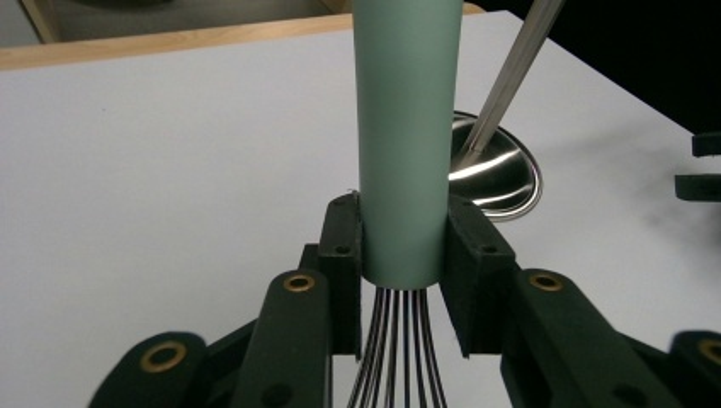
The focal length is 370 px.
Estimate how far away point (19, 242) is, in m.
0.24
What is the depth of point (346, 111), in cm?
37.6
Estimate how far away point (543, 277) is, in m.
0.07
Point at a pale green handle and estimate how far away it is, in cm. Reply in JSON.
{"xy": [407, 29], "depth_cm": 7.3}
